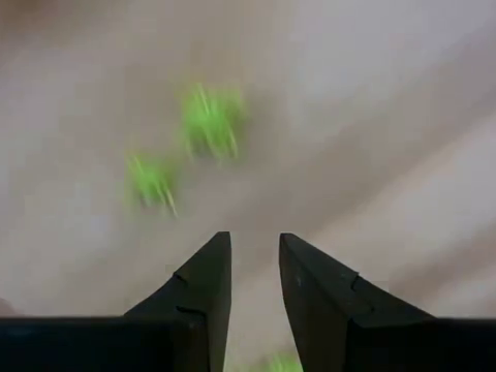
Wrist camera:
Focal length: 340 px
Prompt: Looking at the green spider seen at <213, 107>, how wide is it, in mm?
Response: 24 mm

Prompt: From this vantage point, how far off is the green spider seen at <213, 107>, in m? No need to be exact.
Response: 0.14 m

